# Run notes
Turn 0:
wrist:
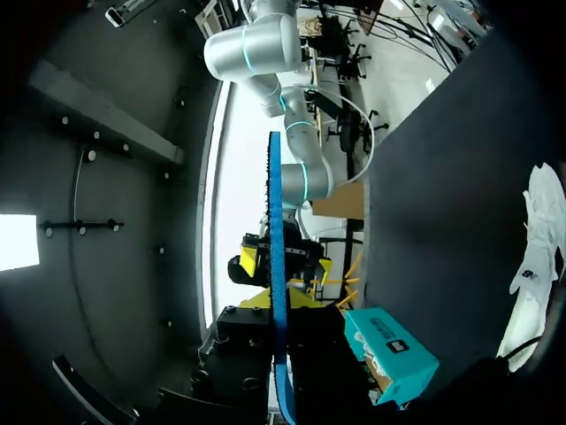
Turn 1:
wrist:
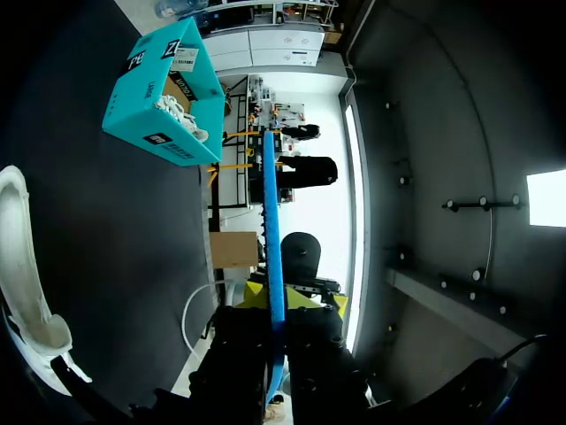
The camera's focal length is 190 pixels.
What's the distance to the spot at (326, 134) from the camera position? About 323 cm.
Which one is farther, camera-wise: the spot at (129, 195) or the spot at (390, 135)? The spot at (390, 135).
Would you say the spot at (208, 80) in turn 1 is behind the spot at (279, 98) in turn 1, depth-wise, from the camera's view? No.
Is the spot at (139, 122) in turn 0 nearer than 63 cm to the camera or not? No.
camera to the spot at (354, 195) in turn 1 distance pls About 311 cm.
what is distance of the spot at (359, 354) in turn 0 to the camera About 60 cm.
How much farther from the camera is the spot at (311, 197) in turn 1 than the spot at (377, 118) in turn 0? 112 cm.
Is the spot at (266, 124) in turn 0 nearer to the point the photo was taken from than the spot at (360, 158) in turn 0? No.
